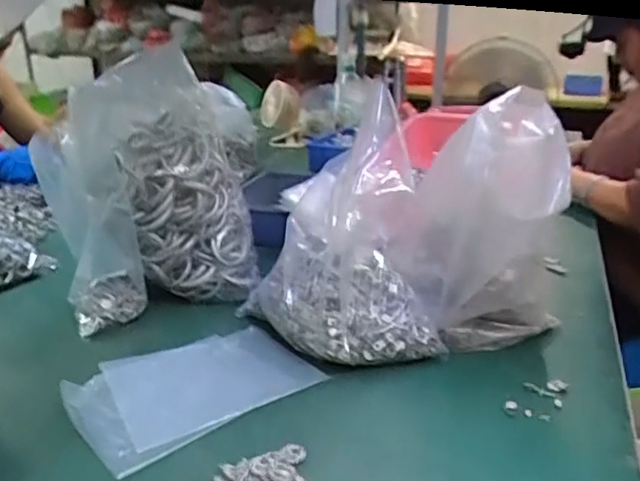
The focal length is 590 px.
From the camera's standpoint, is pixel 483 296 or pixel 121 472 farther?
pixel 483 296

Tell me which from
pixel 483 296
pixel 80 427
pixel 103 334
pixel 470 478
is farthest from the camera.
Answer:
pixel 103 334

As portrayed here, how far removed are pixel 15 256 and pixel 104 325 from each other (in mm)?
233

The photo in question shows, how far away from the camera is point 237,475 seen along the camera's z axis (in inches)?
18.75

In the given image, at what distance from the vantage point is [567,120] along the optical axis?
1.45 meters

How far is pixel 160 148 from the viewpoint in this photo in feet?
2.48

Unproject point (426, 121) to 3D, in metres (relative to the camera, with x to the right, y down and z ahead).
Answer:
(0.176, -0.196, 0.972)

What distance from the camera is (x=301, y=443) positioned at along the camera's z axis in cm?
52.2

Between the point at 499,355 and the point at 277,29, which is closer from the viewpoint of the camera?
the point at 499,355

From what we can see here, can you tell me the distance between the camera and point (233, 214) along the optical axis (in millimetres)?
792

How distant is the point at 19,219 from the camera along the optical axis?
1.05 m

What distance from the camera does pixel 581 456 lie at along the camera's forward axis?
51.2cm

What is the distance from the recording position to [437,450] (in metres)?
0.51

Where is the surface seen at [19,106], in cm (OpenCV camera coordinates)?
(-72.0, -32.0, 141.2)

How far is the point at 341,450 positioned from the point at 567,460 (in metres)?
0.20

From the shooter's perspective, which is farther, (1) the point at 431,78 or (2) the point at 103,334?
(1) the point at 431,78

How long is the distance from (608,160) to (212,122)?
69.9cm

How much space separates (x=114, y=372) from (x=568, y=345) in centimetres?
49.6

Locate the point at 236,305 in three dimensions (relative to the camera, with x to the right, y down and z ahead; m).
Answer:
(-0.111, 0.085, 0.779)

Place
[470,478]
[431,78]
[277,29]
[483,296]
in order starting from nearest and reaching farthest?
[470,478] < [483,296] < [431,78] < [277,29]

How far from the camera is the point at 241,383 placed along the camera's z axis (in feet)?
1.98

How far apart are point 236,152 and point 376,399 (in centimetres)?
86.0

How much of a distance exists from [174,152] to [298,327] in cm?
29.2
